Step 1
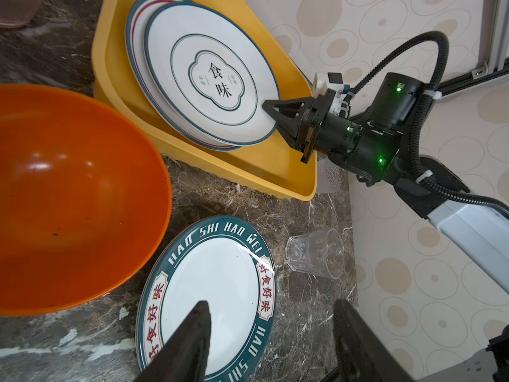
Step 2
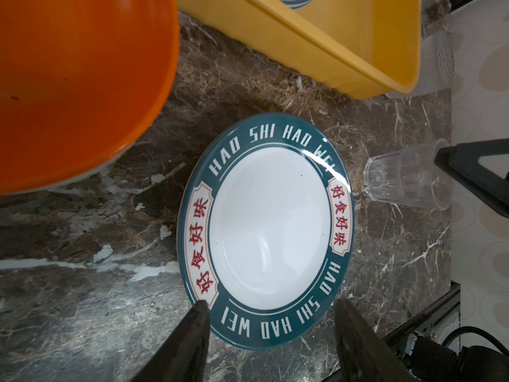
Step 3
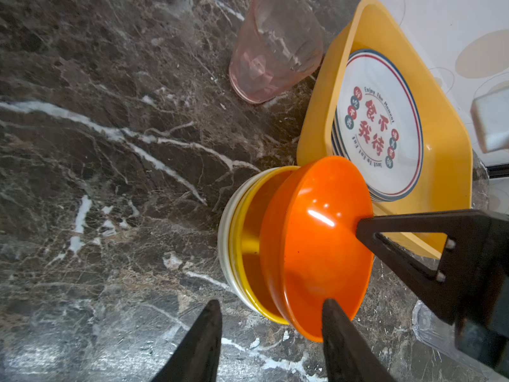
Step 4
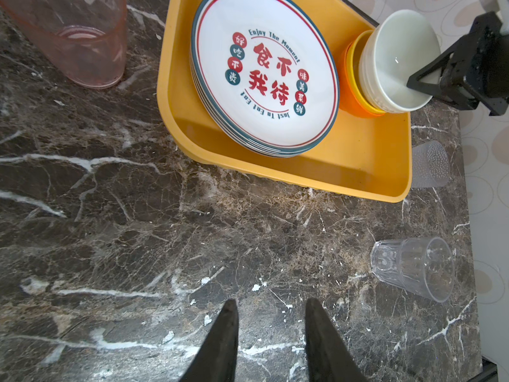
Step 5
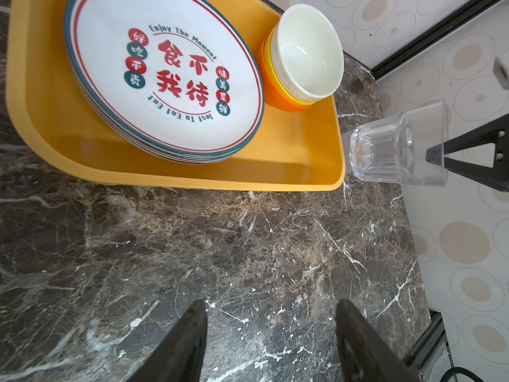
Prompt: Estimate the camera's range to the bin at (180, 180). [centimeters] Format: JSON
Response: {"answer_cm": 18.6}

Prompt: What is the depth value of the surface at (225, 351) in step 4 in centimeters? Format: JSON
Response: {"answer_cm": 6.9}

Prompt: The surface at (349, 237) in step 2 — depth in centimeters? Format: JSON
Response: {"answer_cm": 24.8}

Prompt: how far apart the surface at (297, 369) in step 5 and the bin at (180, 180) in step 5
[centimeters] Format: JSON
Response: {"answer_cm": 28.7}

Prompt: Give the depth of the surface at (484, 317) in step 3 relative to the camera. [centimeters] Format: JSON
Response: {"answer_cm": 9.9}

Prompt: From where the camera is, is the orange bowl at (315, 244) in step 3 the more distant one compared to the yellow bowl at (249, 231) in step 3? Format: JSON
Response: {"answer": true}

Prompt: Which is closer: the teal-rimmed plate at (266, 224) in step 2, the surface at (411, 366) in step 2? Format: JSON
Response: {"answer": "teal-rimmed plate at (266, 224) in step 2"}

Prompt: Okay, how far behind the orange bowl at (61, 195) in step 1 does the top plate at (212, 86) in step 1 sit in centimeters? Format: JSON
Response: {"answer_cm": 14.6}

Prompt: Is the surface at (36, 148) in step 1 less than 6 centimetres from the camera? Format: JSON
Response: {"answer": false}

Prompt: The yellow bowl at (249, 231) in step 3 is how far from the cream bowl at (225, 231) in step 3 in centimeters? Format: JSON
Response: {"answer_cm": 2.2}

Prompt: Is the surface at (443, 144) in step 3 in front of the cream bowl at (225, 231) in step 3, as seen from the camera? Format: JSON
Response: {"answer": false}

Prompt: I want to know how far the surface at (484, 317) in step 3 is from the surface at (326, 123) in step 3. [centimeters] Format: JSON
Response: {"answer_cm": 16.2}

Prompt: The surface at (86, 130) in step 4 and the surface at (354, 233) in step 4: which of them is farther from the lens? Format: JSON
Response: {"answer": "surface at (354, 233) in step 4"}

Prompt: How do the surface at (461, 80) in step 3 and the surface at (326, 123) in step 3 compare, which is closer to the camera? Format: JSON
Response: {"answer": "surface at (326, 123) in step 3"}

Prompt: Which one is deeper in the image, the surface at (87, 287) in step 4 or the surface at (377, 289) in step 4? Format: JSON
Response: {"answer": "surface at (377, 289) in step 4"}

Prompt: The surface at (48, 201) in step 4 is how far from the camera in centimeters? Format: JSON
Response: {"answer_cm": 20.2}

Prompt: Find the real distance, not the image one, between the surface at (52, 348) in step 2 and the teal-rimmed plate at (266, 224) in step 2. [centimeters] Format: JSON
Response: {"answer_cm": 16.2}

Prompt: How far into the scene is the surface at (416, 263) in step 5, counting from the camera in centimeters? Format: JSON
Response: {"answer_cm": 55.1}

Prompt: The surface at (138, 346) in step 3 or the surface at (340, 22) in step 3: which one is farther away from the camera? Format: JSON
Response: {"answer": "surface at (340, 22) in step 3"}

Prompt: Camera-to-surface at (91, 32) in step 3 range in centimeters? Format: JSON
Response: {"answer_cm": 18.5}

